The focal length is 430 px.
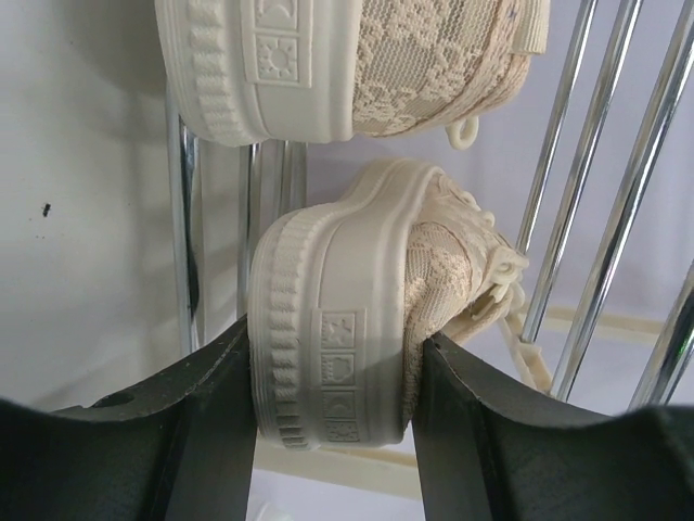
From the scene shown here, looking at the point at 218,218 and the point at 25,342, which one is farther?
the point at 218,218

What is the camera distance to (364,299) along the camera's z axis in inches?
4.42

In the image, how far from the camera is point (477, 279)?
13.1cm

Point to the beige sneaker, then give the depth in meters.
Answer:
(325,326), 0.111 meters

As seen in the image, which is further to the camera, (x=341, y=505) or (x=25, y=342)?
(x=341, y=505)

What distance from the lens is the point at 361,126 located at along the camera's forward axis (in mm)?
118

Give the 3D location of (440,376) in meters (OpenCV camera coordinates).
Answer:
(0.021, 0.025, 0.095)

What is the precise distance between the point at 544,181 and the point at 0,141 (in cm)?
28.8

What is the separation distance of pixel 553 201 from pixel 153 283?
0.908 ft

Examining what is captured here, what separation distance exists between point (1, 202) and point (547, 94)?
1.093ft

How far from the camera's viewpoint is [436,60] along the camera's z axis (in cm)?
9.8

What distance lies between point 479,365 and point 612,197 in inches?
11.43

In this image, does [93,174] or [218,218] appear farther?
[218,218]

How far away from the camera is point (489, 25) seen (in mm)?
96

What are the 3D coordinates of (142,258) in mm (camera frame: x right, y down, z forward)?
(-77, -2, 159)

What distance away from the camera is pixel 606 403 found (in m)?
0.350

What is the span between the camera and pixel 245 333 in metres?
0.116

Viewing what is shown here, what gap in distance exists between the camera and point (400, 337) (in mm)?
112
